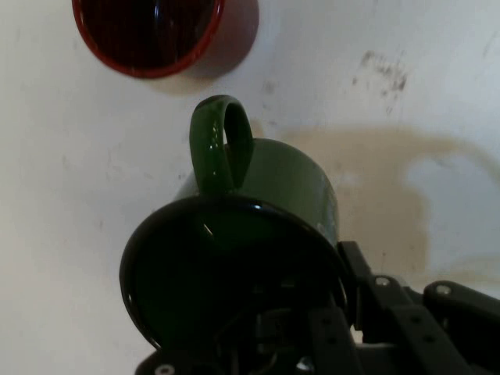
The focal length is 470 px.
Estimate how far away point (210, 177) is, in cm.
15.0
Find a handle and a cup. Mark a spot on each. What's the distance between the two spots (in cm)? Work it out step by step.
Handle: pixel (212, 172), depth ≈ 15.0 cm
Cup: pixel (143, 38), depth ≈ 34.2 cm
Gap in the image plane ≈ 12.1 cm
Depth gap = 34.2 − 15.0 = 19.2 cm
Straight-line distance = √(gap in the image plane² + depth gap²) = √(12.1² + 19.2²) = 22.7 cm
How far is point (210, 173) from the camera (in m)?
0.150
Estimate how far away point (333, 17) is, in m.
0.323
